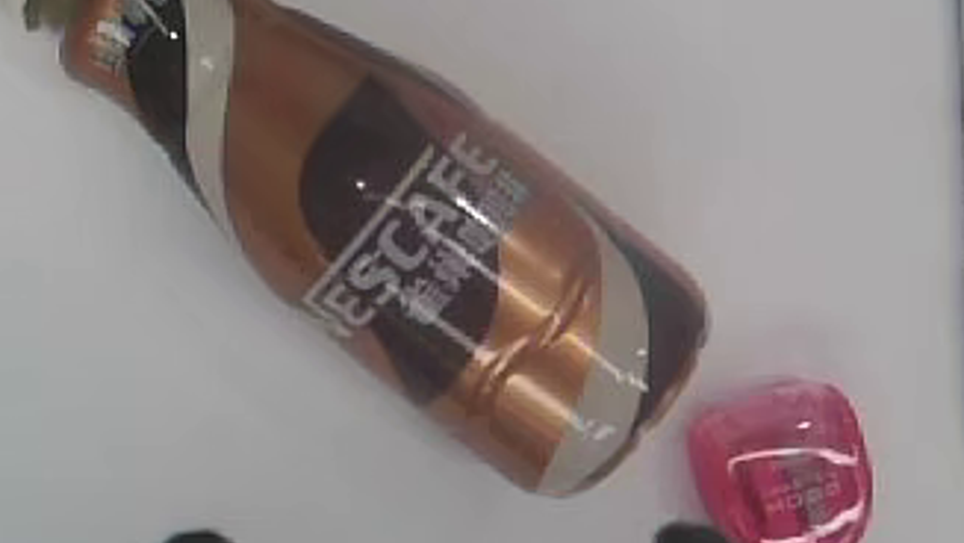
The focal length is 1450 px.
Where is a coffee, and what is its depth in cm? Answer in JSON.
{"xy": [390, 258], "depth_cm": 27.6}
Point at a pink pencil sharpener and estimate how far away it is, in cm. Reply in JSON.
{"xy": [785, 473], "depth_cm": 32.7}
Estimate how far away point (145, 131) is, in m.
0.324
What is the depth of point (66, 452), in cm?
32.5
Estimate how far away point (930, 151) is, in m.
0.346
